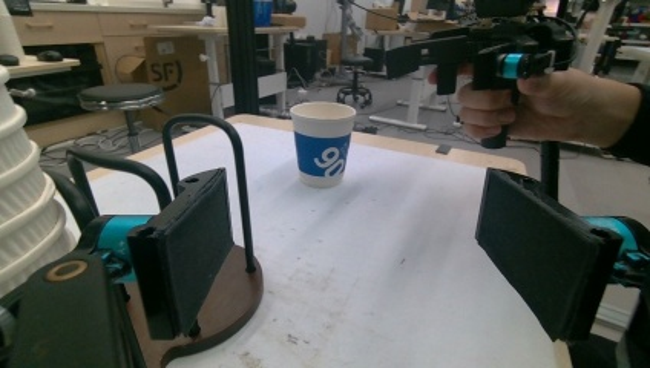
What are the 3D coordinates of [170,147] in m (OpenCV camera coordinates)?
(-0.116, -0.027, 0.249)

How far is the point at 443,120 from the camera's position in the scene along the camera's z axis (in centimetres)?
295.5

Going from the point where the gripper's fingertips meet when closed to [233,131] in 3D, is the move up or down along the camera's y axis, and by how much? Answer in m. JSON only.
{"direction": "up", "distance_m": 0.042}

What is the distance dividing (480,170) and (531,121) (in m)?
0.18

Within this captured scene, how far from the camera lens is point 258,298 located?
0.801ft

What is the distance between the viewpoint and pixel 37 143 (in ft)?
6.99

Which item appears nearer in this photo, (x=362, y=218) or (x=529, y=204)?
(x=529, y=204)

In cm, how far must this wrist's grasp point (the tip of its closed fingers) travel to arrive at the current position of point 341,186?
31.1

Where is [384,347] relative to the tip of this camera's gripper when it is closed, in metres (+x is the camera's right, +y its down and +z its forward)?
(0.030, 0.102, 0.108)

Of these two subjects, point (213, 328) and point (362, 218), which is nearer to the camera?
point (213, 328)

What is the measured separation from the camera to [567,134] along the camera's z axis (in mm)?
314

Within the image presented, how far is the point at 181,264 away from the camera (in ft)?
0.25

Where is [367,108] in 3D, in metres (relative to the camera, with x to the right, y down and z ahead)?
(0.409, -0.741, 3.256)

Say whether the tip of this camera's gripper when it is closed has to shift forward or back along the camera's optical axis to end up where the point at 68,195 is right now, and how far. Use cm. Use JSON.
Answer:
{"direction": "forward", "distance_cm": 2.3}

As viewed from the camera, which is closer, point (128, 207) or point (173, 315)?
point (173, 315)

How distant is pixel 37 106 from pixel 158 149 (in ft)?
7.38

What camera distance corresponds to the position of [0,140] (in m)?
0.11

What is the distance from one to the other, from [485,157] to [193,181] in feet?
1.79

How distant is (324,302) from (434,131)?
264.3 centimetres

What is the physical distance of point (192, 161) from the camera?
0.48 metres

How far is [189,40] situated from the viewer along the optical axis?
2325 millimetres

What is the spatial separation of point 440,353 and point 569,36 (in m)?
0.24

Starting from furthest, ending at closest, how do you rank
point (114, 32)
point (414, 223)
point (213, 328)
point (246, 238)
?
point (114, 32), point (414, 223), point (246, 238), point (213, 328)

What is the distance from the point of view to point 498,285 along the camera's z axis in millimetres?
274

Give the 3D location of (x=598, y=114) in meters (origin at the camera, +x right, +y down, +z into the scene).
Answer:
(0.246, -0.063, 0.297)

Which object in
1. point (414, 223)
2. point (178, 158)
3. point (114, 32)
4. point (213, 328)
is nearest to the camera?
point (213, 328)

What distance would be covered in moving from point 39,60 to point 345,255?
5.376 ft
